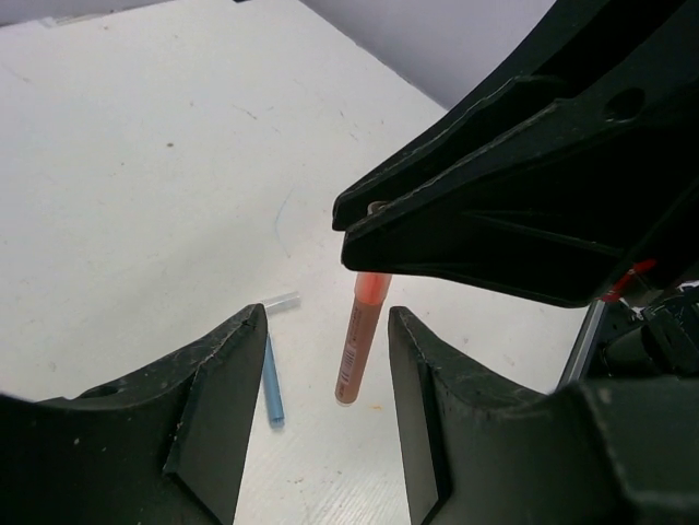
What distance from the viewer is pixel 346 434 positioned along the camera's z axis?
0.357 m

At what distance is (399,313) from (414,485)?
0.169 feet

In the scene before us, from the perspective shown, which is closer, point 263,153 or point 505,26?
point 263,153

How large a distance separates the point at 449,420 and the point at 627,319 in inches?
22.40

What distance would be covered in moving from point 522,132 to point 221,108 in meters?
0.473

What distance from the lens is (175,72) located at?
20.51 inches

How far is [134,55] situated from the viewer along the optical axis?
0.515 m

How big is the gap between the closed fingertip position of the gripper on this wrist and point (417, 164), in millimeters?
59

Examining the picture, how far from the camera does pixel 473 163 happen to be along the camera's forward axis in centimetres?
11.3

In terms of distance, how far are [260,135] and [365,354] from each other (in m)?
0.394

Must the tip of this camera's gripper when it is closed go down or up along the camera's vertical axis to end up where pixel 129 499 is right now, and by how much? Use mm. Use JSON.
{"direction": "down", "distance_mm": 18}

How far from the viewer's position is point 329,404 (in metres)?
0.366

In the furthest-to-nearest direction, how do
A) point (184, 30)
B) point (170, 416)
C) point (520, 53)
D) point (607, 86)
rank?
point (184, 30) → point (520, 53) → point (607, 86) → point (170, 416)

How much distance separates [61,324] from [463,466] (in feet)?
1.184

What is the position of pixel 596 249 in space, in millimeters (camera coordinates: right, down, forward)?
(73, -5, 121)

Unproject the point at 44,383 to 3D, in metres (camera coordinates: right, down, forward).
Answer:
(-0.216, 0.085, 0.308)

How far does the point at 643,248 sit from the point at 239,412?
12.0 centimetres

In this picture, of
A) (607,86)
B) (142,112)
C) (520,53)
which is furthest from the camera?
(142,112)

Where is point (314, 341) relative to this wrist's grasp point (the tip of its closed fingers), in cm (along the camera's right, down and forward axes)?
(-2.0, 5.2, 24.2)

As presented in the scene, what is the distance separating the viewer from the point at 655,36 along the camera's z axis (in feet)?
0.306

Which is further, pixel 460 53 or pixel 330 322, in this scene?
pixel 460 53

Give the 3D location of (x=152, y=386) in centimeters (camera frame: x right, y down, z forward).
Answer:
(-3.5, 2.2, 7.8)

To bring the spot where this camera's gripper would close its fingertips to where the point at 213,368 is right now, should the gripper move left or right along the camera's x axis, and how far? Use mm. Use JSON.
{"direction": "left", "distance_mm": 22}

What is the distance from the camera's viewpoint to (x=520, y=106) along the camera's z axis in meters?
0.120

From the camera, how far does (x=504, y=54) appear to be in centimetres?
62.5

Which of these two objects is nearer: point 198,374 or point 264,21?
point 198,374

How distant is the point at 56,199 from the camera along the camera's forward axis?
0.385 meters
